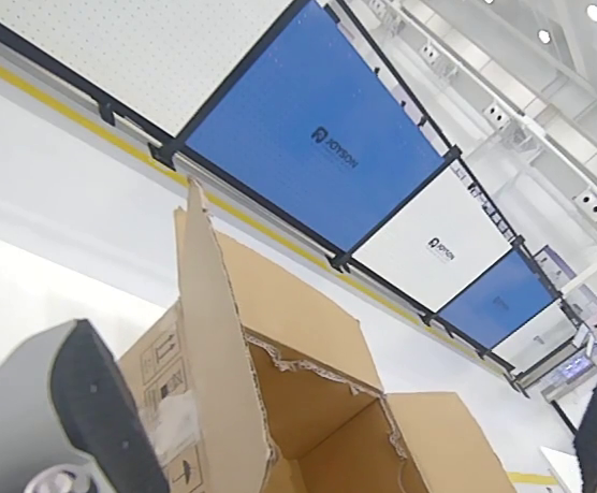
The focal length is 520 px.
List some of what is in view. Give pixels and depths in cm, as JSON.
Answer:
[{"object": "box", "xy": [344, 477], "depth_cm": 59.0}]

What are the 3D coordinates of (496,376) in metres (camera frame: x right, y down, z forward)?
(2.165, 1.400, 5.292)

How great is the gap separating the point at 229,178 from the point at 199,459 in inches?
105.76

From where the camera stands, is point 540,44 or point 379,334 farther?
point 540,44

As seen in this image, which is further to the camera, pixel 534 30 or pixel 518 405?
pixel 534 30

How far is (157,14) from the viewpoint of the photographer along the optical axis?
2.296 meters

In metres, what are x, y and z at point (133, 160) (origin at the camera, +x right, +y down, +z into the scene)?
(-0.735, -0.378, 2.470)

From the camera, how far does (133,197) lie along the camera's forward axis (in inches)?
88.44

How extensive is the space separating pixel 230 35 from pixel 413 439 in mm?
2236

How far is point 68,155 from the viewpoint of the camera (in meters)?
2.102

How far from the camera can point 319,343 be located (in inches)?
22.42

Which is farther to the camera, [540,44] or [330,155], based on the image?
[540,44]

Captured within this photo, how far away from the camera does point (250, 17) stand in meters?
2.430

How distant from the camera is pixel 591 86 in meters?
8.697

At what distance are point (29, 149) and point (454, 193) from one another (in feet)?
8.592

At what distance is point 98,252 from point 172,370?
5.001 ft

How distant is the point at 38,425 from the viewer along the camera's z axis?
10.5 centimetres

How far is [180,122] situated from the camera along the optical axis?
262.8cm
